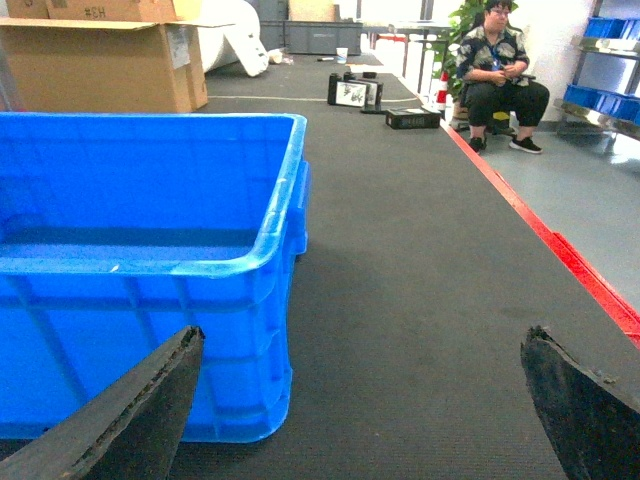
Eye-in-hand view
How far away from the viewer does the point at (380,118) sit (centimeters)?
Approximately 120.4cm.
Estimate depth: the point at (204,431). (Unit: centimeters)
I'd estimate 29.4cm.
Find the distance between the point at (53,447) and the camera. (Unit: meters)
Maybe 0.064m.
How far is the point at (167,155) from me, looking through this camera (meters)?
0.503m from the camera.
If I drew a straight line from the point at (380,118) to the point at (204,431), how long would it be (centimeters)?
About 108.1cm.
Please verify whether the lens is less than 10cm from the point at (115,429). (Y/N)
Y
